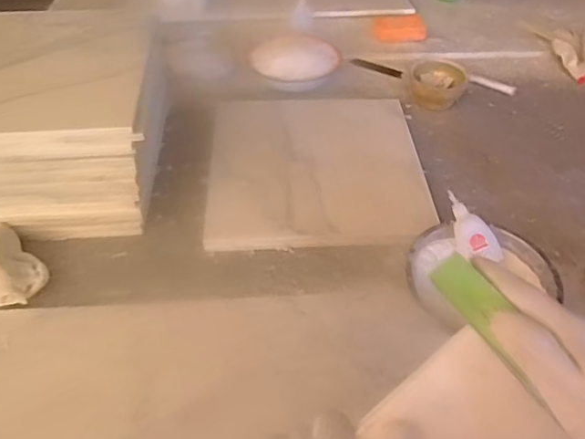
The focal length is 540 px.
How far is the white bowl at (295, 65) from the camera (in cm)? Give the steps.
Edges: (249, 61), (341, 61)
Real size: about 16.1 cm
Apparent size = 341 - 249 = 92 px
Distance from the camera = focal length * real size / apparent size = 540 * 16.1 / 92 = 94.5 cm
